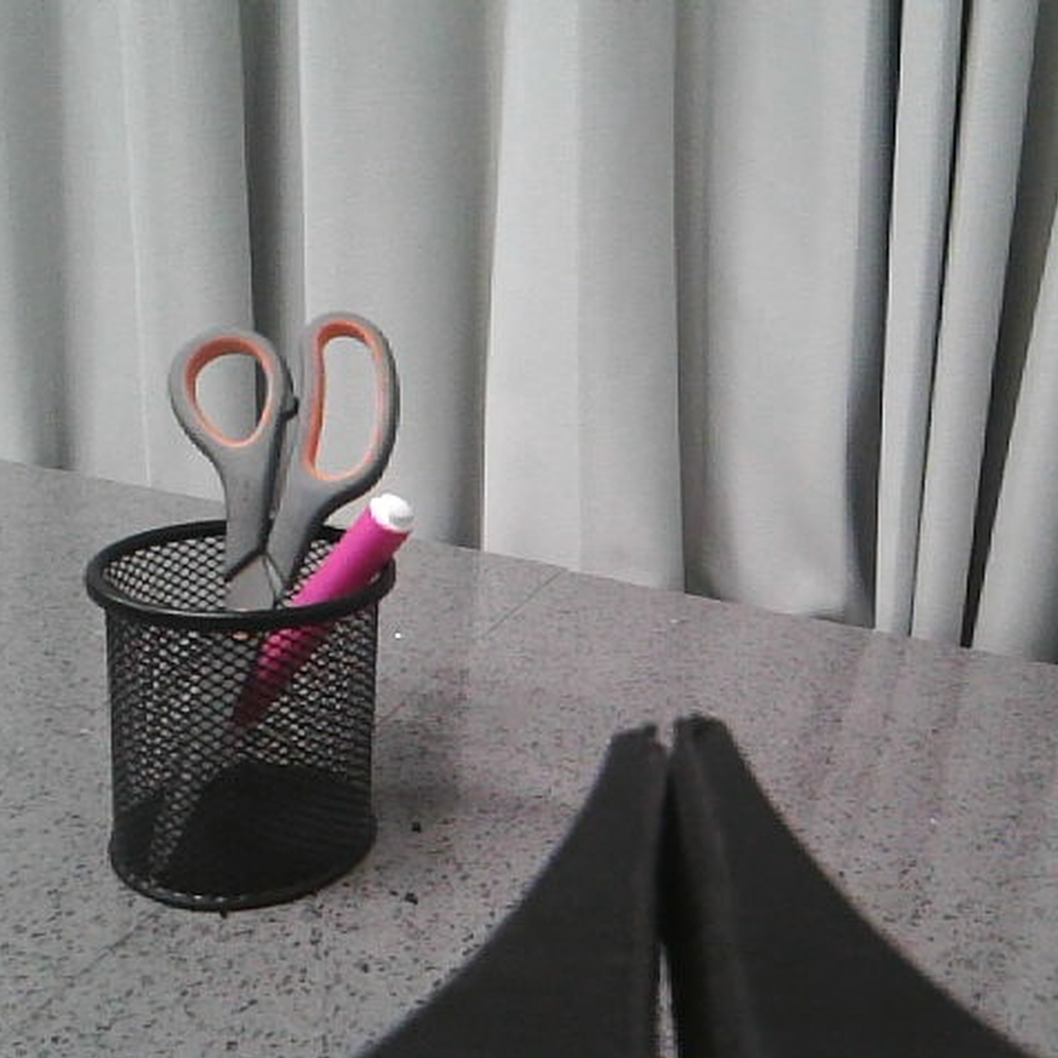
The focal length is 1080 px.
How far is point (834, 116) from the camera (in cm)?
58.3
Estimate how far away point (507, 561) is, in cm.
65.6
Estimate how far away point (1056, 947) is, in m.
0.358
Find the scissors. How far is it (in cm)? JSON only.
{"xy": [274, 523], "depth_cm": 37.4}
